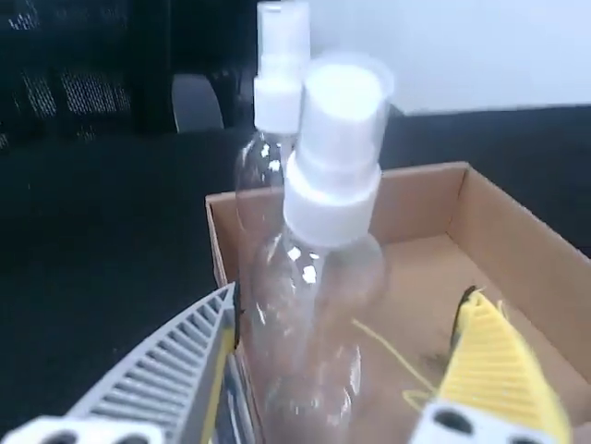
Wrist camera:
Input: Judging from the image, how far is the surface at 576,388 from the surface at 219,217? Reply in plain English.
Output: approx 18.8 cm
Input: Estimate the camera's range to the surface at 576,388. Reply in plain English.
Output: Maybe 19.3 cm.
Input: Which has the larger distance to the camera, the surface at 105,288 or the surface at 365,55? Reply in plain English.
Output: It would be the surface at 365,55.
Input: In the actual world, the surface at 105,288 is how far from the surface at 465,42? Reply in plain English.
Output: My estimate is 100.6 cm.
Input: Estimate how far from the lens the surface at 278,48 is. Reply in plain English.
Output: Close to 13.4 cm.
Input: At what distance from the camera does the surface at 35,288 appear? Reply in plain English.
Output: 23.6 cm, roughly.
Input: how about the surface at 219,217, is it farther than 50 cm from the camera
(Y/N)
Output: N
